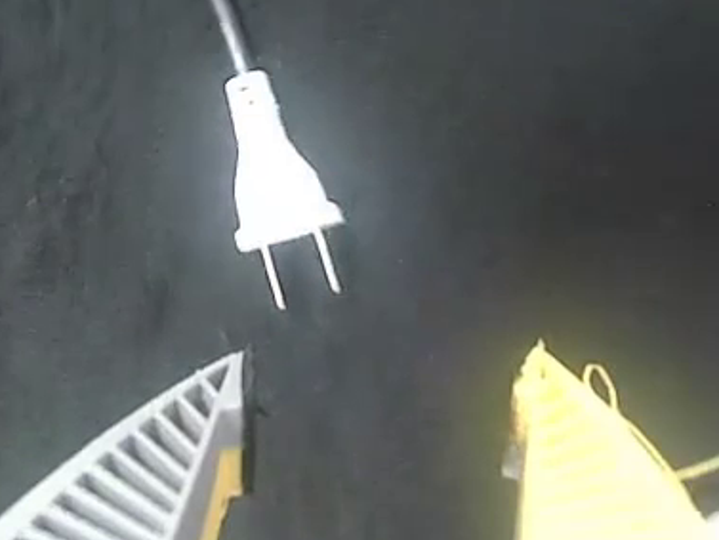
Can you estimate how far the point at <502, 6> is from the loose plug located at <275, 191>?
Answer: approx 6.6 centimetres
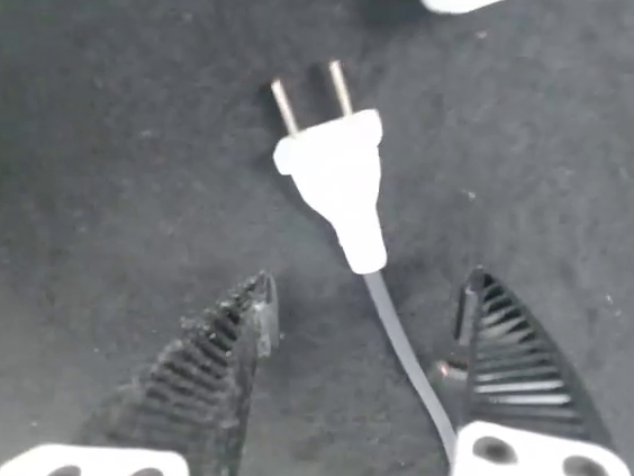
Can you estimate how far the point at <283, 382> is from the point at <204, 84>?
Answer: approx 9.1 centimetres
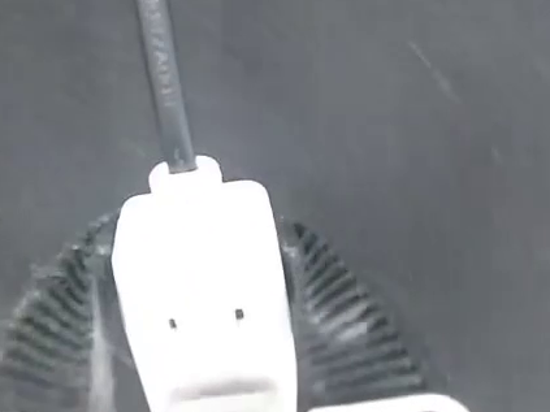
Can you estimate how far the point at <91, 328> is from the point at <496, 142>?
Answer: approx 12.5 centimetres
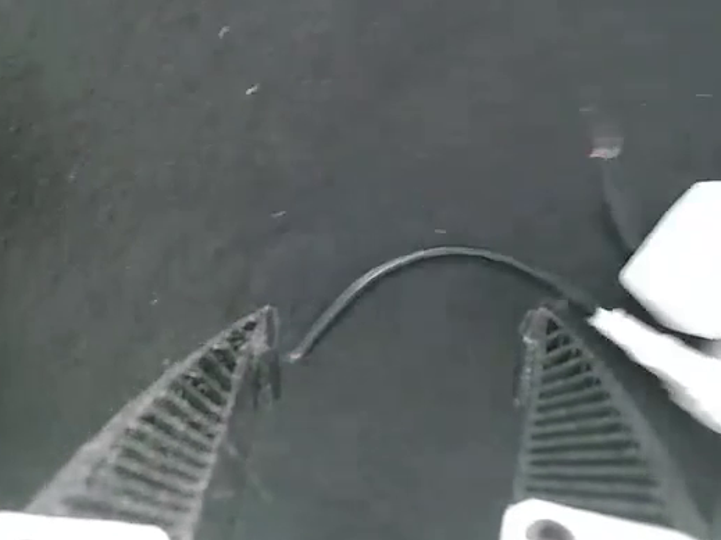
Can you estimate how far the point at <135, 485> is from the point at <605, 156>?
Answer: approx 20.8 centimetres
